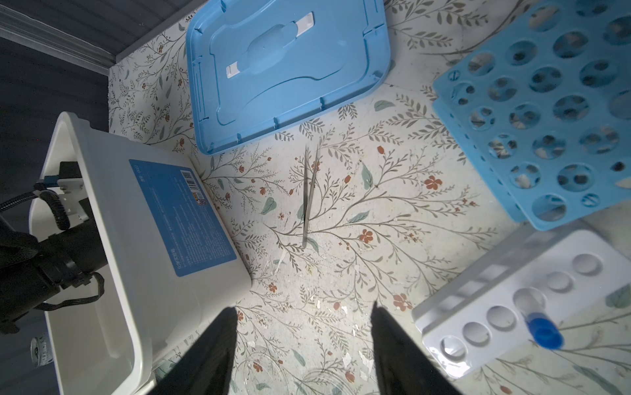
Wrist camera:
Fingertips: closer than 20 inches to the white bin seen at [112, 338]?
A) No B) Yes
B
